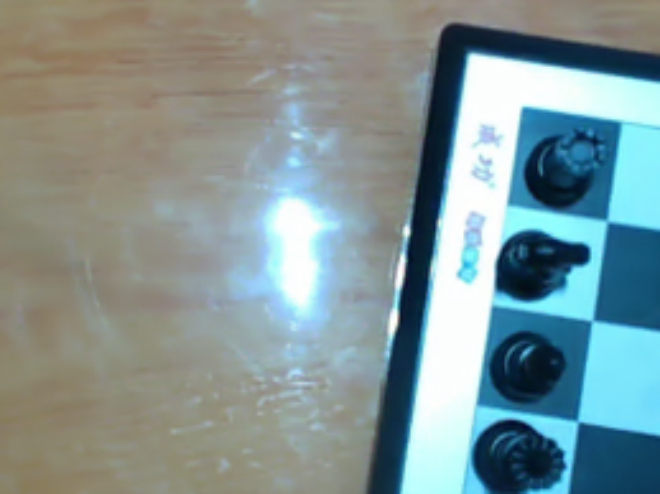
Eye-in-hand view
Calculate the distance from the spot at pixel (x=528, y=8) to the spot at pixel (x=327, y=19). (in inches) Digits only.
1.9
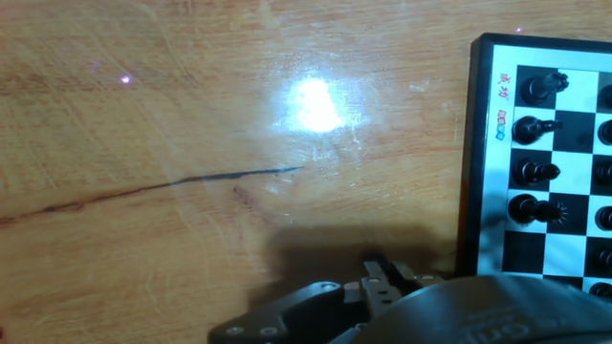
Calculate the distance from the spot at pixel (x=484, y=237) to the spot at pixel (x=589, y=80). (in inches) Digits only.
4.1
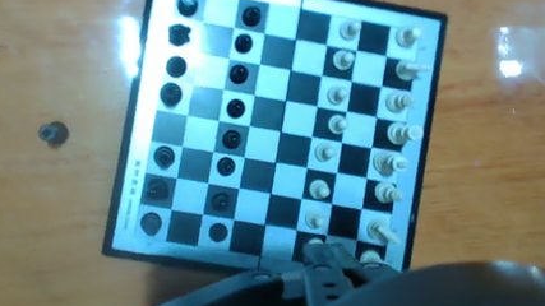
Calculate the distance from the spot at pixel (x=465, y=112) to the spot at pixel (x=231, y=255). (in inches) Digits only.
8.3
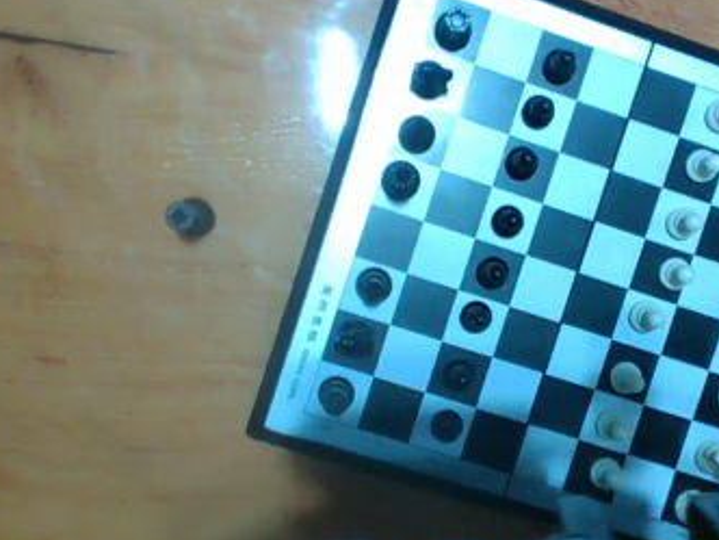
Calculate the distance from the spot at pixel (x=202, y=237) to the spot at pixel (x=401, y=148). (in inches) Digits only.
3.6
